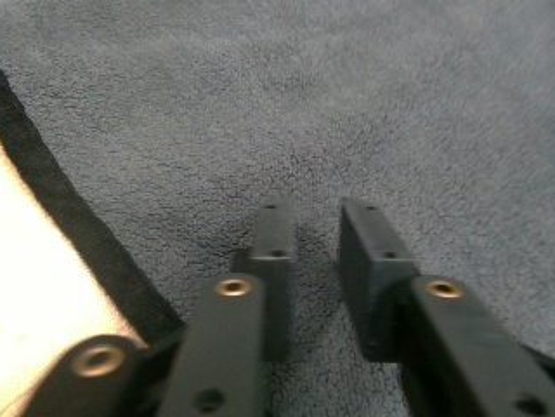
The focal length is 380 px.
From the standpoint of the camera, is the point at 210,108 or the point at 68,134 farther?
the point at 210,108

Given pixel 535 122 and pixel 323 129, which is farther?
pixel 535 122

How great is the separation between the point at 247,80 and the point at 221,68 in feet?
0.033

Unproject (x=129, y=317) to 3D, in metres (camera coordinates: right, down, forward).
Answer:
(-0.033, 0.024, 0.083)

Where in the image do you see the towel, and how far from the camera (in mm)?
(450,105), 169 mm

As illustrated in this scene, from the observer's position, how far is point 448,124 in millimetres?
163

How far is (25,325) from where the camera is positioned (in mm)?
97

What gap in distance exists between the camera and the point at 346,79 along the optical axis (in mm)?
159

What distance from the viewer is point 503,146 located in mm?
166

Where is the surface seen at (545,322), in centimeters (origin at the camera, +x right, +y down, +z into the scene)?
(8.4, 3.5, 11.6)

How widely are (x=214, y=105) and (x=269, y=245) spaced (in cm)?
6.7

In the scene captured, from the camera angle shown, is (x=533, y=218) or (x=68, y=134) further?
(x=533, y=218)

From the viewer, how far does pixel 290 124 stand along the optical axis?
5.18 inches

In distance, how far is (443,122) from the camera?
0.163 m

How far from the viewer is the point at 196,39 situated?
0.141 m

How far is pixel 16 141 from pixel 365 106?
11.9 cm

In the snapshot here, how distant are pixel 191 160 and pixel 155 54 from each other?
4.8 cm

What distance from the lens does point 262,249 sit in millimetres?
77
